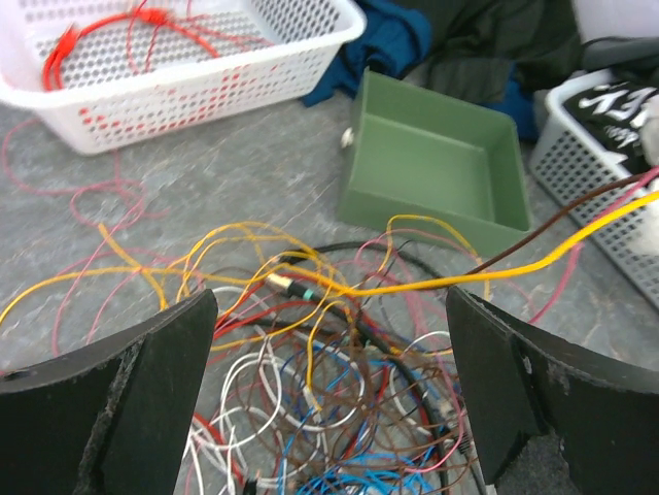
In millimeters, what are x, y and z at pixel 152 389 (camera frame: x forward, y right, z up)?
(97, -44, -34)

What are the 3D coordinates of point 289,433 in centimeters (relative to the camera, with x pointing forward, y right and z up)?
(30.7, -3.5, -14.1)

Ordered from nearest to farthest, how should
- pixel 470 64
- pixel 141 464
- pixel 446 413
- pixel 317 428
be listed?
pixel 141 464 < pixel 317 428 < pixel 446 413 < pixel 470 64

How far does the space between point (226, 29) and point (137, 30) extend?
10.8cm

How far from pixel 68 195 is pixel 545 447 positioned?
1.373ft

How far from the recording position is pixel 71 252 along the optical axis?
0.344 m

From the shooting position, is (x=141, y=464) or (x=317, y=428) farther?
(x=317, y=428)

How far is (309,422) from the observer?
0.316 metres

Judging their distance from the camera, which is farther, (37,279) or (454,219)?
(454,219)

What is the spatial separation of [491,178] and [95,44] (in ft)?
1.649

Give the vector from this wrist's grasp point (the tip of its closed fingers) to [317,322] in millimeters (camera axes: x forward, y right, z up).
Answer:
(207, -14, -46)

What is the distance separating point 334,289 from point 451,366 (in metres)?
0.131

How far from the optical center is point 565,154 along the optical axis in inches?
18.78

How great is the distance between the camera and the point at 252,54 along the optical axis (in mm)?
362

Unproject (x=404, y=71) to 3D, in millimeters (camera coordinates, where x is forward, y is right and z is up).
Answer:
(533, 91, 235)

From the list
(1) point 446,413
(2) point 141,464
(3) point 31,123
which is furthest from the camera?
(3) point 31,123

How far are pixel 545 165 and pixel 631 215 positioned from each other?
0.117 m

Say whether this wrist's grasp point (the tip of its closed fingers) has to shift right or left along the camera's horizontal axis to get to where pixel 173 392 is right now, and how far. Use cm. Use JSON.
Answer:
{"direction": "left", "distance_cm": 4.3}

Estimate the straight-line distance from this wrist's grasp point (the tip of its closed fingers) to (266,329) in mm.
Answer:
213

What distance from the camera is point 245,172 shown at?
433mm

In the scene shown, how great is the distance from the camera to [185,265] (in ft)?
1.191

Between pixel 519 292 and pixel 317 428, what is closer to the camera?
pixel 317 428

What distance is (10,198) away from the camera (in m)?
0.355

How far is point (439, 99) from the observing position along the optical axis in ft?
1.614

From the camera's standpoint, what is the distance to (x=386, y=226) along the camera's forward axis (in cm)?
42.6

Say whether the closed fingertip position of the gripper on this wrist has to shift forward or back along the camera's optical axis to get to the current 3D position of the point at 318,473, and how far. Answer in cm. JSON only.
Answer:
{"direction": "forward", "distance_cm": 14.3}

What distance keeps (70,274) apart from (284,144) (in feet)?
0.832
